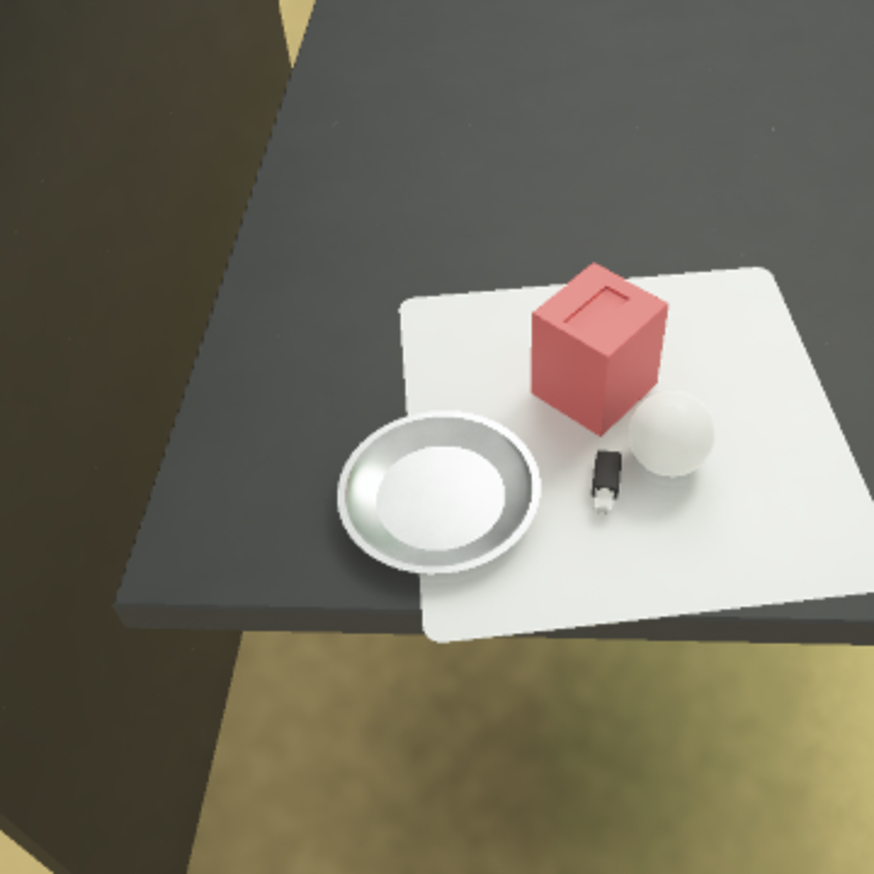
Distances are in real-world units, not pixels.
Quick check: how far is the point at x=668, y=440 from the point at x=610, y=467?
~48 millimetres
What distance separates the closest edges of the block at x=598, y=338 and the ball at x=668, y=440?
~19 millimetres
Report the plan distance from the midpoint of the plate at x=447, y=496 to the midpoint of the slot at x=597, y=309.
~142 millimetres
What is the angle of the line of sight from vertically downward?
~40 degrees
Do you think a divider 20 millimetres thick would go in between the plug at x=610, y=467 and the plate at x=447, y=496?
yes
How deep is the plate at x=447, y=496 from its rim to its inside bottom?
~10 millimetres
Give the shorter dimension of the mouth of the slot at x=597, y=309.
~20 millimetres
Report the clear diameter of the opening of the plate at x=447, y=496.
~122 millimetres
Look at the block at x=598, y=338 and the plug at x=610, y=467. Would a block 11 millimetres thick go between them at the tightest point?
yes
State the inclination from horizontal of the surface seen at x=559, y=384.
~90 degrees
